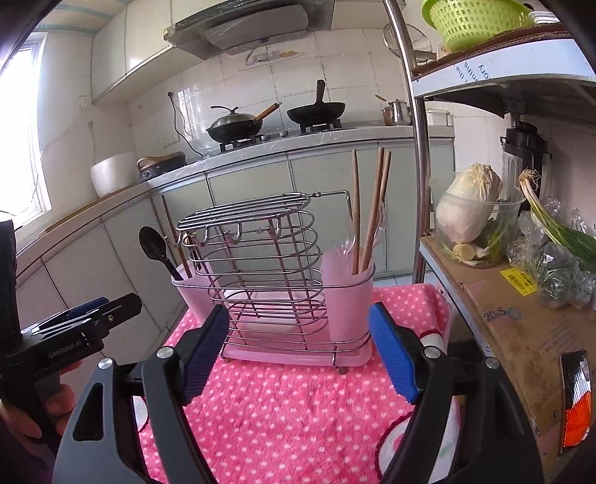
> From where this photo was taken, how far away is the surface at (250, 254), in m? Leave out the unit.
1.161
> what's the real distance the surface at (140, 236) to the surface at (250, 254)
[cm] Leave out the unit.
89.8
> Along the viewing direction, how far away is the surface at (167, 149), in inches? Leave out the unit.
57.2
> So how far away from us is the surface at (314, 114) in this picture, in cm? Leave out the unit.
100.1
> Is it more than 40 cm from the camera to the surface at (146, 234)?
nope
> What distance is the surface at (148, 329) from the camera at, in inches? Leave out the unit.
35.9
